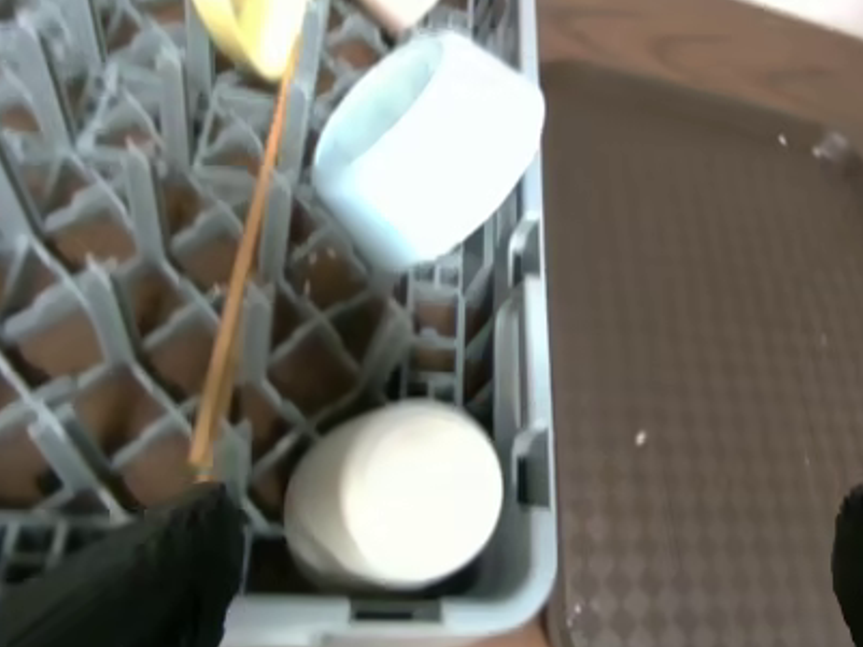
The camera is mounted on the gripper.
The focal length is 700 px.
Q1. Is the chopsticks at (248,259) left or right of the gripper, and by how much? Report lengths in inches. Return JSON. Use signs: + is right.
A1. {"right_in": -5.1}

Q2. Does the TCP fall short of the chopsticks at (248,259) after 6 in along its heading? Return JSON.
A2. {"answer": true}

